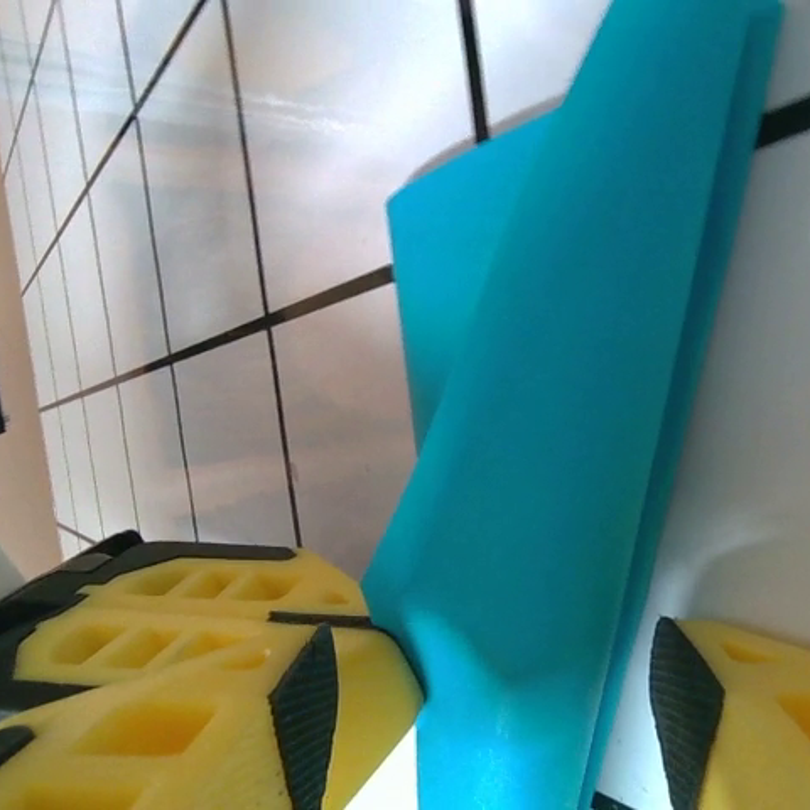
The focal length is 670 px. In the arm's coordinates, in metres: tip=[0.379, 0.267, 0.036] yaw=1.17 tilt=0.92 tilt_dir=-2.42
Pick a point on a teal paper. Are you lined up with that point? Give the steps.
Teal paper: pixel (561, 282)
Going straight down, the gripper lands at: (522, 646)
Error right in the picture ≈ 0.007 m
Error up in the picture ≈ 0.052 m
Picture right, in the arm's axes = (cos(yaw), sin(yaw)) = (cos(1.17), sin(1.17)) = (0.390, 0.921)
Picture up, in the arm's axes = (-sin(yaw), cos(yaw)) = (-0.921, 0.390)
Move = error right × picture right + error up × picture up = 0.007 × (0.390, 0.921) + 0.052 × (-0.921, 0.390) = (-0.045, 0.027) m
New position = tip + move = (0.379, 0.267) + (-0.045, 0.027) = (0.334, 0.294) m
Distance to move = √((-0.045)² + 0.027²) = 0.052 m
Lined up (within 0.02 m)? 0.052 ≥ 0.02, so no
